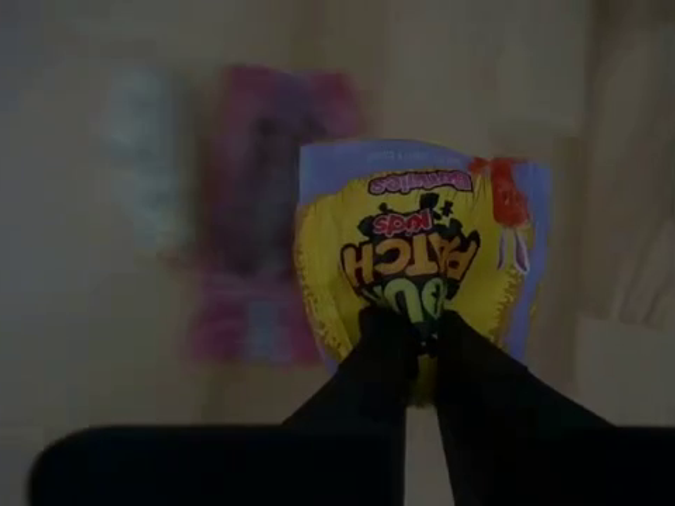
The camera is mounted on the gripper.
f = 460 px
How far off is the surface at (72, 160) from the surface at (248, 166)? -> 62mm
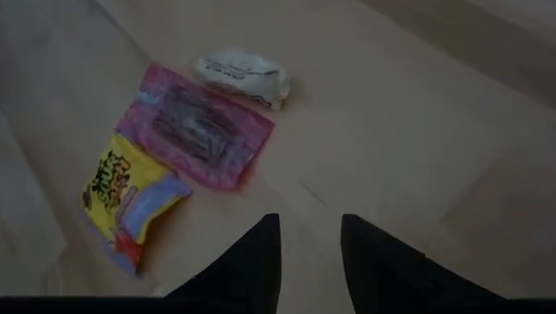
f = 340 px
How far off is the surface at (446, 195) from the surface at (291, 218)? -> 77mm
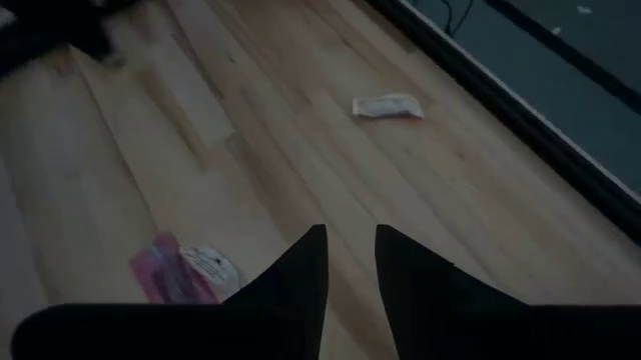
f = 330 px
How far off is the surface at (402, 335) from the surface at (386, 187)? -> 280mm
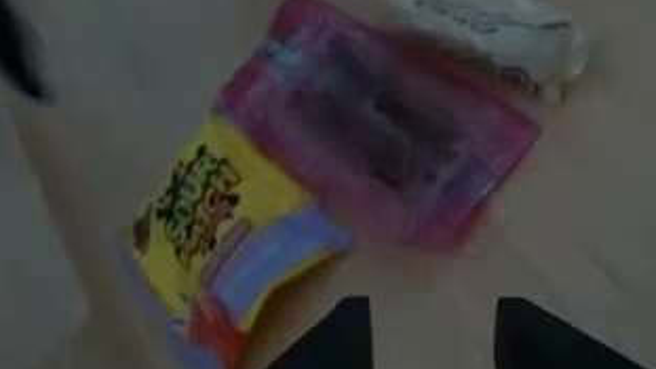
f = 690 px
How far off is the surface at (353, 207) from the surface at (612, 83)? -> 85mm
